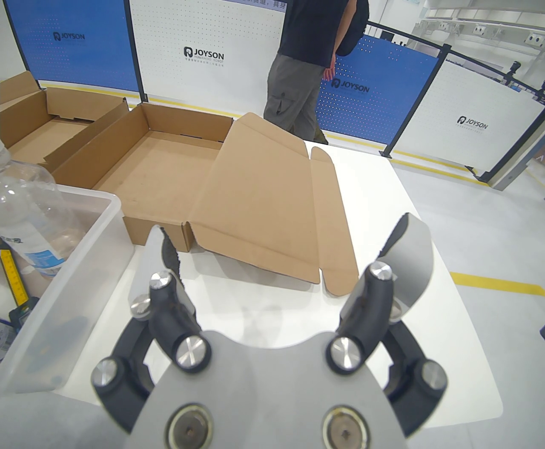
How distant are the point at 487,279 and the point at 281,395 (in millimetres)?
2071

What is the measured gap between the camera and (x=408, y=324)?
0.916 feet

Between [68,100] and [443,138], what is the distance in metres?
3.161

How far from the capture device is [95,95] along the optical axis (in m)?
0.432

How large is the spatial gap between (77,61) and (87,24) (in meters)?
0.439

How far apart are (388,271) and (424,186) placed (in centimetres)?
254.5

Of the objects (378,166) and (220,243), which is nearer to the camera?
(220,243)

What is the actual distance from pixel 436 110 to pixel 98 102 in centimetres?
285.1

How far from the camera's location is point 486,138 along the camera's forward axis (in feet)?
7.182

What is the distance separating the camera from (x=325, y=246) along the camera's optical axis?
34.3 centimetres

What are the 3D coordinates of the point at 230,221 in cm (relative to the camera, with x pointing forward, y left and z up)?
(28.3, 5.6, -0.8)

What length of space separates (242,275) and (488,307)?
1.781 metres

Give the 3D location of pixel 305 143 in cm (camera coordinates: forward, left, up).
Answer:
(54.9, -9.1, 19.7)

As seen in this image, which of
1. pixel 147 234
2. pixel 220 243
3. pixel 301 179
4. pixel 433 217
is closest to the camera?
pixel 220 243

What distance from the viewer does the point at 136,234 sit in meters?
0.268

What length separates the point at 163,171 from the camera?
0.402 metres

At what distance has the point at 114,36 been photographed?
73.71 inches

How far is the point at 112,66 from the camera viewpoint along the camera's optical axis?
207.6 centimetres

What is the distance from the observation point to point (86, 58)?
2017 mm

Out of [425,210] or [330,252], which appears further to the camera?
[425,210]

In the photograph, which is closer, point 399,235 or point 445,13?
point 399,235

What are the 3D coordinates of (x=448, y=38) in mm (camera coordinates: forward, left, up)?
(2299, -2239, 2239)

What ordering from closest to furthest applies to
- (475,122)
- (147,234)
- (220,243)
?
(220,243) → (147,234) → (475,122)
